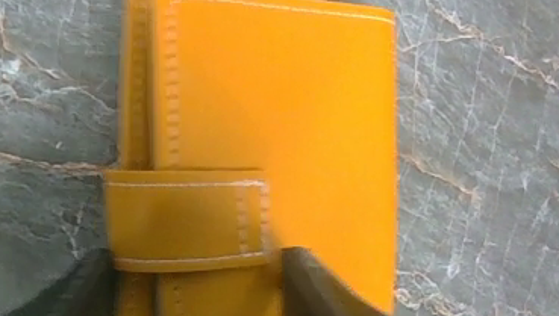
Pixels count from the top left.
Query: How far away does the spot at pixel <418, 91> sit from the point where this was shot? (in metres)
Result: 0.205 m
Query: By how much does the camera's distance to the spot at pixel <427, 150> exceed its distance to the spot at pixel <374, 197>? (in metres)
Result: 0.049 m
Query: Where along the depth axis is the spot at pixel <447, 204>, counting from the camera? (in metres)
Result: 0.209 m
Query: In terms of depth, which comes first from the camera: the spot at pixel <267, 250> or the spot at pixel <399, 147>?
Result: The spot at pixel <267, 250>
Query: distance from camera to the spot at pixel <143, 272>? (in metres)
Result: 0.127 m
Query: Compute the norm of the vector from the spot at pixel <418, 91> to the spot at pixel <427, 150>. (in metres)
Result: 0.018 m
